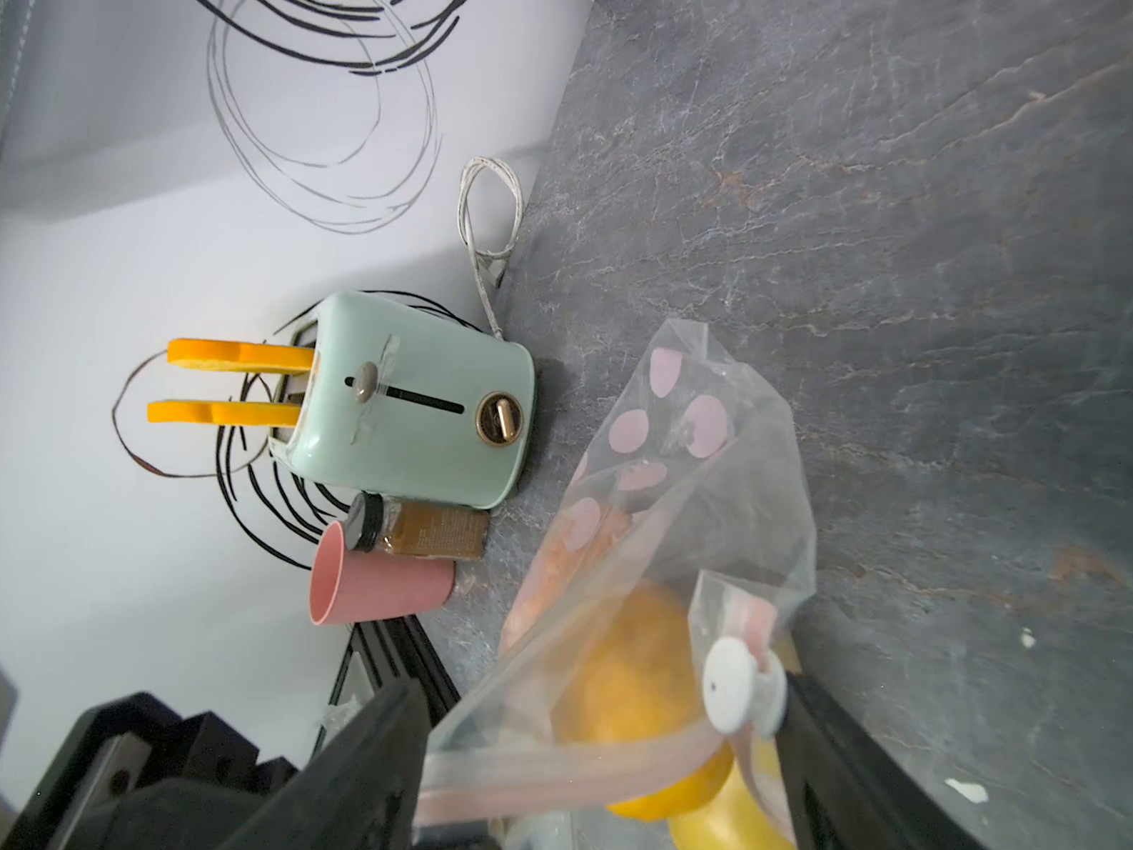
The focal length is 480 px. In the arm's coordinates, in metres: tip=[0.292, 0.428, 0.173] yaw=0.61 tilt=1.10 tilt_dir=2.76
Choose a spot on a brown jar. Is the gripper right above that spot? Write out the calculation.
Brown jar: pixel (424, 529)
Going straight down, the gripper lands at: (882, 667)
Gap right in the image ≈ -0.300 m
Gap up in the image ≈ 0.082 m
Image right, in the arm's axes = (cos(yaw), sin(yaw)) = (cos(0.61), sin(0.61)) = (0.820, 0.573)
Image up, in the arm's axes = (-sin(yaw), cos(yaw)) = (-0.573, 0.820)
Move = gap right * image right + gap up * image up = -0.300 * (0.820, 0.573) + 0.082 * (-0.573, 0.820) = (-0.293, -0.105) m
Target = tip + move = (0.292, 0.428) + (-0.293, -0.105) = (-0.001, 0.323) m
Length of the move = sqrt((-0.293)^2 + (-0.105)^2) = 0.311 m
Lined up (within 0.02 m)? 0.311 >= 0.02, so no
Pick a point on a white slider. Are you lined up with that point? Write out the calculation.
White slider: pixel (732, 686)
Going straight down, the gripper lands at: (882, 667)
Gap right in the image ≈ 0.023 m, after correcting for the viewing angle (in raw pixels, the point is left of the landing spot)
Gap up in the image ≈ 0.003 m
Image right, in the arm's axes = (cos(yaw), sin(yaw)) = (cos(0.61), sin(0.61)) = (0.820, 0.573)
Image up, in the arm's axes = (-sin(yaw), cos(yaw)) = (-0.573, 0.820)
Move = gap right * image right + gap up * image up = 0.023 * (0.820, 0.573) + 0.003 * (-0.573, 0.820) = (0.017, 0.016) m
Target = tip + move = (0.292, 0.428) + (0.017, 0.016) = (0.309, 0.444) m
Length of the move = sqrt(0.017^2 + 0.016^2) = 0.023 m
Lined up (within 0.02 m)? 0.023 >= 0.02, so no
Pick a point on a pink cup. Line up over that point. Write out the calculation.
Pink cup: pixel (373, 587)
Going straight down, the gripper lands at: (882, 667)
Gap right in the image ≈ -0.341 m
Gap up in the image ≈ 0.042 m
Image right, in the arm's axes = (cos(yaw), sin(yaw)) = (cos(0.61), sin(0.61)) = (0.820, 0.573)
Image up, in the arm's axes = (-sin(yaw), cos(yaw)) = (-0.573, 0.820)
Move = gap right * image right + gap up * image up = -0.341 * (0.820, 0.573) + 0.042 * (-0.573, 0.820) = (-0.304, -0.161) m
Target = tip + move = (0.292, 0.428) + (-0.304, -0.161) = (-0.012, 0.267) m
Length of the move = sqrt((-0.304)^2 + (-0.161)^2) = 0.344 m
Lined up already (within 0.02 m)? 0.344 >= 0.02, so no
